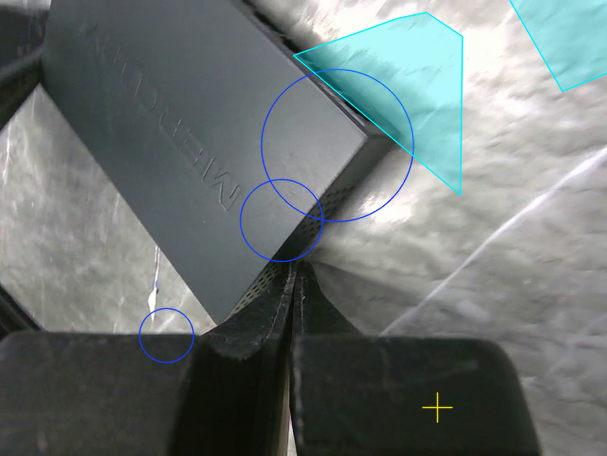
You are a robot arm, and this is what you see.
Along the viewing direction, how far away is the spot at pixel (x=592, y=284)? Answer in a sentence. The camera sees the spot at pixel (x=592, y=284) at a depth of 10.0 cm.
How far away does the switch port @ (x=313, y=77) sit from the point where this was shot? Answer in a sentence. The estimated depth of the switch port @ (x=313, y=77) from the camera is 11.1 cm.
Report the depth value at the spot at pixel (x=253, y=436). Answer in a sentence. The distance from the camera to the spot at pixel (x=253, y=436) is 6.2 cm.
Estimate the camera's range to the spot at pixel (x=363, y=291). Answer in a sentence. Seen from the camera, the spot at pixel (x=363, y=291) lies at a depth of 14.0 cm.
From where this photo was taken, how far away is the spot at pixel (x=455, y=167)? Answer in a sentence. Along the camera's viewing axis, the spot at pixel (x=455, y=167) is 11.3 cm out.
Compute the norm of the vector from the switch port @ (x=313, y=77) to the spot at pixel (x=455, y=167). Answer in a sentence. The switch port @ (x=313, y=77) and the spot at pixel (x=455, y=167) sit about 5.1 cm from each other.
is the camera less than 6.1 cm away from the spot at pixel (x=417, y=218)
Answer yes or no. no
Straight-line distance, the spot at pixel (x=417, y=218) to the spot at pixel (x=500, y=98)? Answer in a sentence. The 3D distance between the spot at pixel (x=417, y=218) and the spot at pixel (x=500, y=98) comes to 4.2 cm.
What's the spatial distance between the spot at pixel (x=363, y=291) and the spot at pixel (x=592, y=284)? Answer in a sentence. The spot at pixel (x=363, y=291) and the spot at pixel (x=592, y=284) sit about 7.0 cm from each other.
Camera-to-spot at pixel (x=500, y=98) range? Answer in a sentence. The spot at pixel (x=500, y=98) lies at roughly 10.3 cm from the camera.
